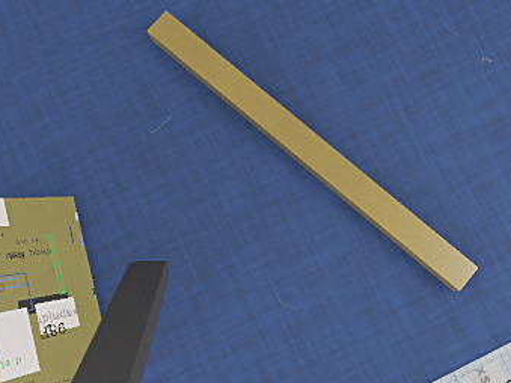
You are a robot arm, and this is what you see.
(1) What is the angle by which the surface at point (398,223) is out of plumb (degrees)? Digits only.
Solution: 90
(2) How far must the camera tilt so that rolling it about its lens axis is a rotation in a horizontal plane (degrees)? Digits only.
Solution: 11
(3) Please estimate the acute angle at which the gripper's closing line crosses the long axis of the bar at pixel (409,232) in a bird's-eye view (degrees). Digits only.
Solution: 41
